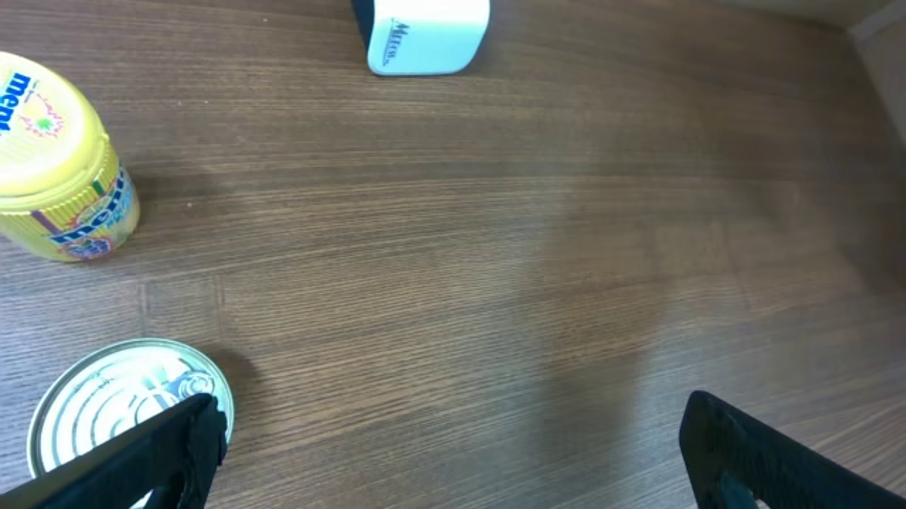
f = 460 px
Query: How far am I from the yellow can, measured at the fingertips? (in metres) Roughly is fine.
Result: 0.18
